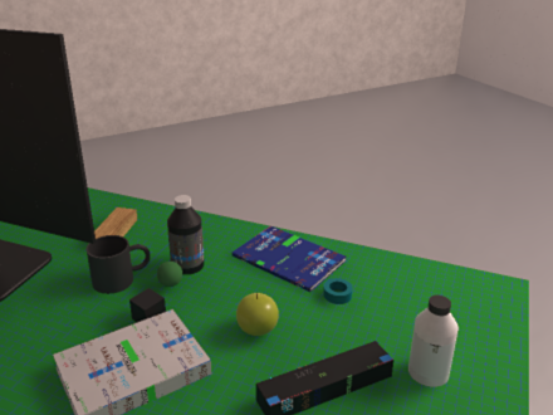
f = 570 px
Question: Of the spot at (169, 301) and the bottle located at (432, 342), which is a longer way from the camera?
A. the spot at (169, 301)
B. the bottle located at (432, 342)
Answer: A

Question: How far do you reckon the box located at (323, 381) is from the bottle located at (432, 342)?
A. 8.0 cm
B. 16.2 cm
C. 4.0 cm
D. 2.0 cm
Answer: B

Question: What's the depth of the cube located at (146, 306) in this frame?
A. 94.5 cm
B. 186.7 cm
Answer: A

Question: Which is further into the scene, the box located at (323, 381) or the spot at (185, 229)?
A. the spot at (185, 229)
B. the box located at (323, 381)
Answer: A

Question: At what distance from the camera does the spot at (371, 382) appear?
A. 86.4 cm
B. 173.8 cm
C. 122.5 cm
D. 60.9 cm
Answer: A

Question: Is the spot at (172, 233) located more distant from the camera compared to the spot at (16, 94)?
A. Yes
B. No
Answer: A

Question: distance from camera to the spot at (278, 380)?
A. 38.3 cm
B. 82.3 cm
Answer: B

